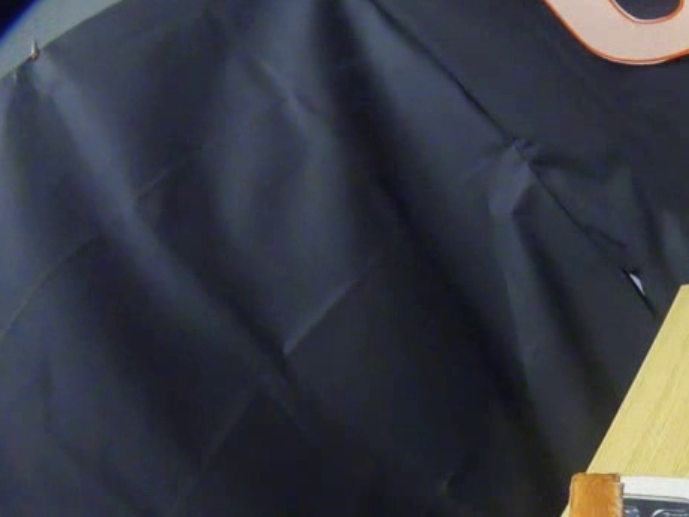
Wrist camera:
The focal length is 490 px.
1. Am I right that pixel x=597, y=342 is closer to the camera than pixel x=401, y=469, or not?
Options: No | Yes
No
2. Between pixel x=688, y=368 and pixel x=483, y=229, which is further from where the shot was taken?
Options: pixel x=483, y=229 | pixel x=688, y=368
pixel x=483, y=229
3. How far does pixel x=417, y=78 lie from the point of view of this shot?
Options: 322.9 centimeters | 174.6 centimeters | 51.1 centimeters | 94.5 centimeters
94.5 centimeters
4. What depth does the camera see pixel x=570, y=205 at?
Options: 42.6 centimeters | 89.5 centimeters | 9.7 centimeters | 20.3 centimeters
89.5 centimeters
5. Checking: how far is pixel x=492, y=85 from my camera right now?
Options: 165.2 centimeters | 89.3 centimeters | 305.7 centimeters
89.3 centimeters
